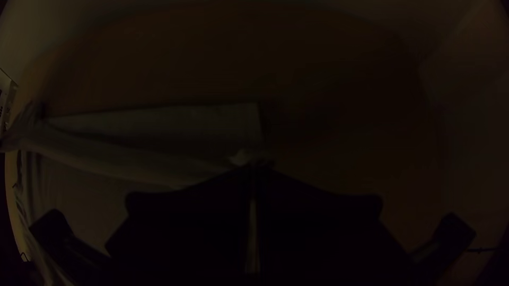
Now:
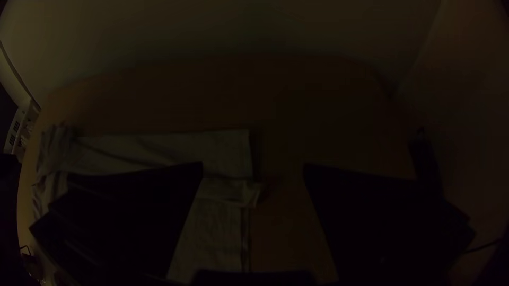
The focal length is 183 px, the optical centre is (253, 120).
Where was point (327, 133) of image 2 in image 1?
[362, 124]
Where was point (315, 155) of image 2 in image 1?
[347, 157]
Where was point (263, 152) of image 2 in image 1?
[276, 151]
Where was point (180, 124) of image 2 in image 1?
[151, 103]
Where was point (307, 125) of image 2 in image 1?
[338, 110]
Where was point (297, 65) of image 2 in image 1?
[321, 21]
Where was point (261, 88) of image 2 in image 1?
[272, 48]
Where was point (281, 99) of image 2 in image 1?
[301, 67]
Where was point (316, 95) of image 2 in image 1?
[347, 66]
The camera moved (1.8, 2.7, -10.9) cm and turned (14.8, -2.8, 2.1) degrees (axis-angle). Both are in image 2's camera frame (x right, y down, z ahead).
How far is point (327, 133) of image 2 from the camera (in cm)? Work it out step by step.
Match in image 1: (362, 124)
Lens distortion: too large to triangulate
Depth ~ 28.9 cm
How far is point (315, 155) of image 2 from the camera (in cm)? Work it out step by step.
Match in image 1: (347, 157)
Lens distortion: too large to triangulate
Depth ~ 26.8 cm
